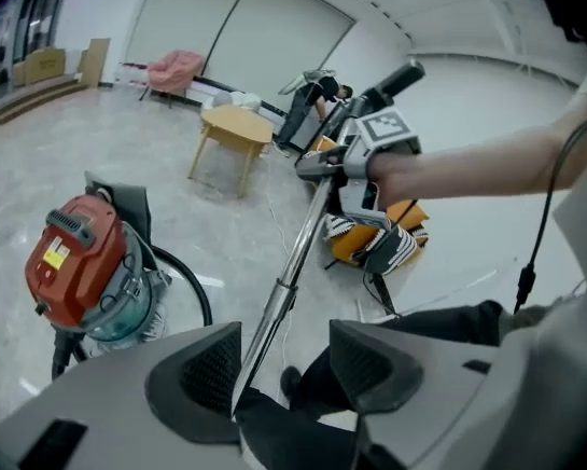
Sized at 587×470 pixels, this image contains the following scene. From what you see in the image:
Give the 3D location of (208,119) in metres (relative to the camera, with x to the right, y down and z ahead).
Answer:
(-0.496, -0.707, 0.796)

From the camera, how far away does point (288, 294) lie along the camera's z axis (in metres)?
0.23

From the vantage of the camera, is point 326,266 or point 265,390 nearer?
point 265,390

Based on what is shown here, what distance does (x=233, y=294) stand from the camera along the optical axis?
71.3 cm

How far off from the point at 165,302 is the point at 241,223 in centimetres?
64.9

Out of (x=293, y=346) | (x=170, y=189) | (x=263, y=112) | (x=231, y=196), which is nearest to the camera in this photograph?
(x=293, y=346)

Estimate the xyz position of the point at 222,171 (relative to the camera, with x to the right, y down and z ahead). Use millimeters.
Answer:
(-606, -553, 1291)

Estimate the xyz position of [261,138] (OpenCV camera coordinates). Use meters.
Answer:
(-0.203, -0.635, 0.976)

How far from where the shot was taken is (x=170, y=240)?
695mm

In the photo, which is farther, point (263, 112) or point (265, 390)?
point (263, 112)

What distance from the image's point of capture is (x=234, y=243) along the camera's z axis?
2.975ft

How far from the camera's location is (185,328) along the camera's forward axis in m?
0.51

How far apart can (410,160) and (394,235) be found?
2.910 feet

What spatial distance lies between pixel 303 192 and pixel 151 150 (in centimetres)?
154.1

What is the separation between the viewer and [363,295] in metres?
1.24

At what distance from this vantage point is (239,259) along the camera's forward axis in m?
0.86

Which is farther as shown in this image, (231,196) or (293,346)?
(231,196)

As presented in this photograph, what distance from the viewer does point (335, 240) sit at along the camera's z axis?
108.5 centimetres

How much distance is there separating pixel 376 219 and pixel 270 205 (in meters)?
1.21

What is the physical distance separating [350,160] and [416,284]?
141.6 centimetres

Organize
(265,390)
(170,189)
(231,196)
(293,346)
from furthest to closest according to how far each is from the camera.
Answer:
(231,196) > (170,189) > (293,346) > (265,390)

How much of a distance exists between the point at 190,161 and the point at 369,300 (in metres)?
1.91

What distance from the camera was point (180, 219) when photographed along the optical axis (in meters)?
0.80
